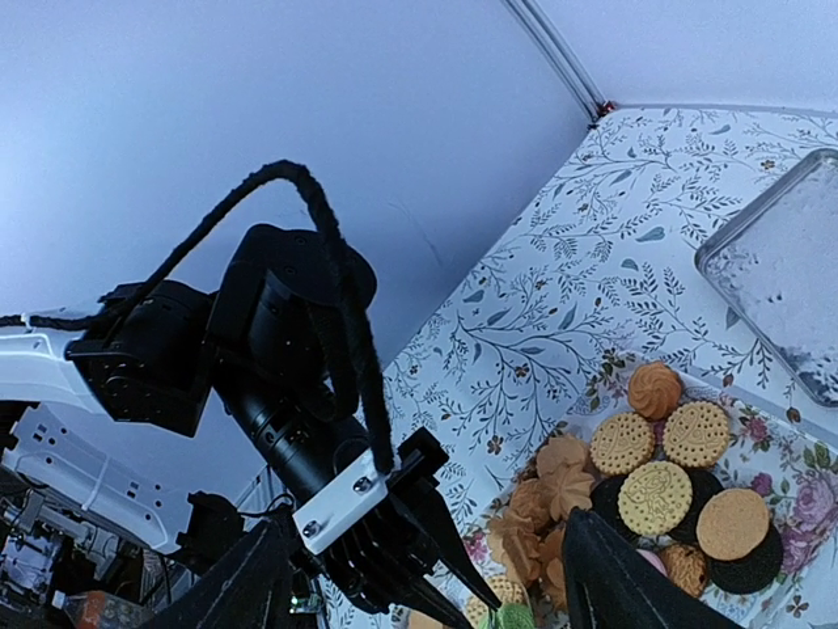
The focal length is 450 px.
do i go right to grab the floral tray at (775, 459)?
[a] Yes
[b] No
a
Measure how far the golden cookie at (656, 494) is from the gripper's fingertips.
[a] 4.5 inches
[b] 8.0 inches
b
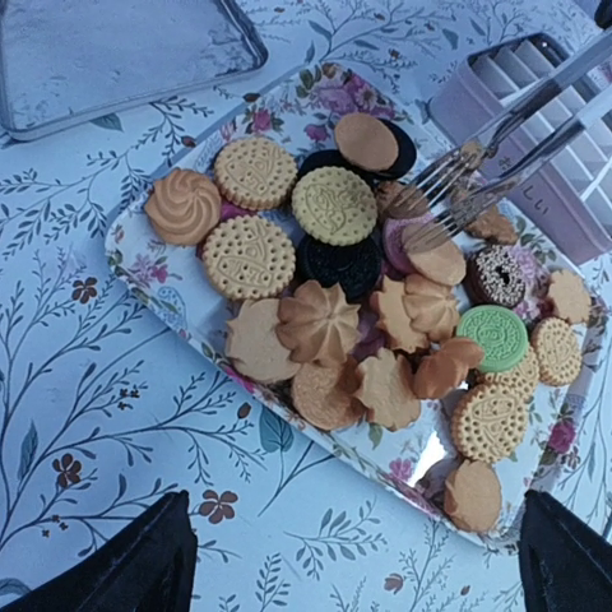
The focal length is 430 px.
do i go right to grab the golden cookie at (247, 254)?
[a] Yes
[b] No
b
Measure how far the flower-shaped cookie at (318, 321) is from the gripper's fingertips.
[a] 2.2 inches
[b] 0.5 inches
[c] 4.6 inches
[d] 1.1 inches
c
